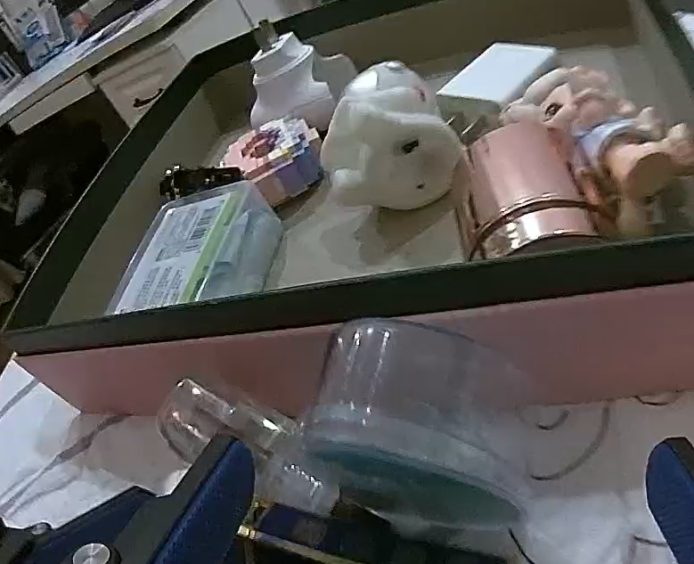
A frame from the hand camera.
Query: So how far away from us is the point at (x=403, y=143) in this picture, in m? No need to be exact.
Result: 0.20 metres
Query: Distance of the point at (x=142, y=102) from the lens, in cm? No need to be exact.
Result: 120 centimetres
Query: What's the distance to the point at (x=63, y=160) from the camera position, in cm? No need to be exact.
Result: 173 centimetres
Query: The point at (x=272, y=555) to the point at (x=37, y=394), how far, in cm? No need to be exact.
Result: 21 centimetres
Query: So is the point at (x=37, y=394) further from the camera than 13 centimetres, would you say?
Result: Yes
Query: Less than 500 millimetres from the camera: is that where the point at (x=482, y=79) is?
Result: Yes
